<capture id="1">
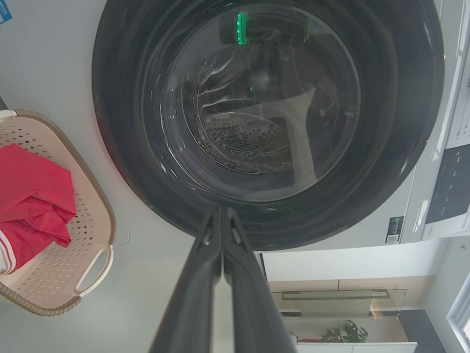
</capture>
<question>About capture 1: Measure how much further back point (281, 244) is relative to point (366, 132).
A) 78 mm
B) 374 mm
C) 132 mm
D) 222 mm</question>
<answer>A</answer>
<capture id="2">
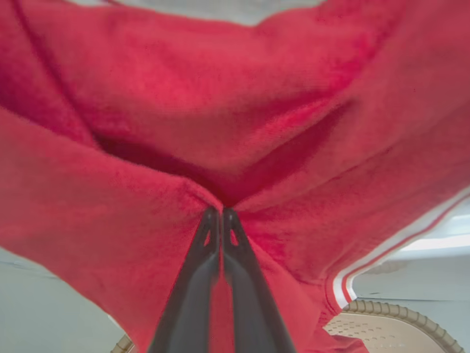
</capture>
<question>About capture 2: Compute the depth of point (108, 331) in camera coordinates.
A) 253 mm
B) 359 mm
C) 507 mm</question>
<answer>A</answer>
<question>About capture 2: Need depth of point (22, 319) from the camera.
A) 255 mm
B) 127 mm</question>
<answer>A</answer>
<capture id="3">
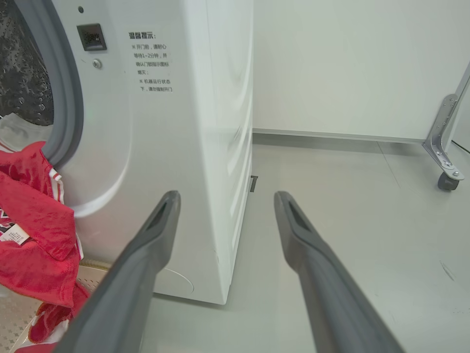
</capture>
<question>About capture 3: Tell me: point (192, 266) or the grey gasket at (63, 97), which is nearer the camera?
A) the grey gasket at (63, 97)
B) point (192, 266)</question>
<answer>A</answer>
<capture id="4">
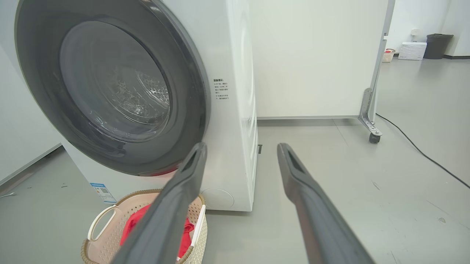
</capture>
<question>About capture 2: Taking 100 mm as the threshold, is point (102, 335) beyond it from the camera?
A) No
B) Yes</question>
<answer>B</answer>
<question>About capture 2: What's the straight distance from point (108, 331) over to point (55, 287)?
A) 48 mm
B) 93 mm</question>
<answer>B</answer>
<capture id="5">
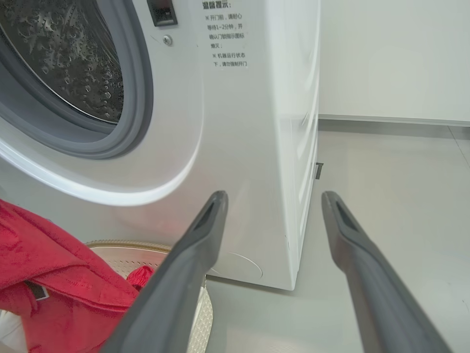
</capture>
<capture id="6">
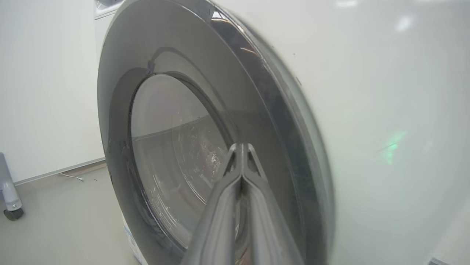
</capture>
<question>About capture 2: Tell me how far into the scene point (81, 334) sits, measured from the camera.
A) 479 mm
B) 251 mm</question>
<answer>B</answer>
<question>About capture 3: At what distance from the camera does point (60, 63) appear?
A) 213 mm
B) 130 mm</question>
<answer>A</answer>
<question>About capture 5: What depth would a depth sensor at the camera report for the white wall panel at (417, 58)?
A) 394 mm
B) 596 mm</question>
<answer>B</answer>
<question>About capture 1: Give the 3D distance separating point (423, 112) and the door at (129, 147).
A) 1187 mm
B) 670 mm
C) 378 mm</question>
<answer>C</answer>
